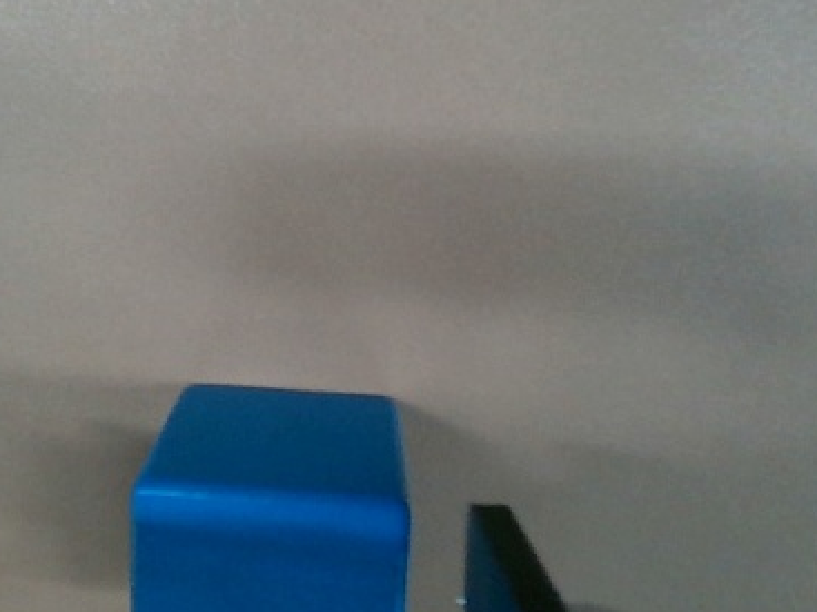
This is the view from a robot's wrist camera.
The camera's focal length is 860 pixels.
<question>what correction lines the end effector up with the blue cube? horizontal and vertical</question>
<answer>8 mm to the right; 9 mm up</answer>
